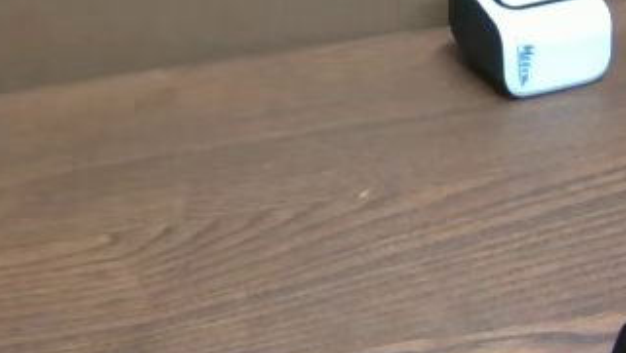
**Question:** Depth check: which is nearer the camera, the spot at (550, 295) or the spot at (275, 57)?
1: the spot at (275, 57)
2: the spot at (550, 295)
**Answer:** 2

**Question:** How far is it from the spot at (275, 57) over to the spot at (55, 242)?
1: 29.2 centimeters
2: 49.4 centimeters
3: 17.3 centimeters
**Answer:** 1

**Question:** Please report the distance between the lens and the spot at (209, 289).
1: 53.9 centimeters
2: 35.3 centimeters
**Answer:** 2

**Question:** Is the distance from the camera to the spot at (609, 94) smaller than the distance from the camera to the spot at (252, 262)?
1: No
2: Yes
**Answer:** 1

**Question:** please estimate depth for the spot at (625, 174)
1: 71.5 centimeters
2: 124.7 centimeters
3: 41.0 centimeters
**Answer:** 3

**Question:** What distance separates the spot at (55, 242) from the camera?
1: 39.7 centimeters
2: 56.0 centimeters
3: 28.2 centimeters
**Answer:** 1

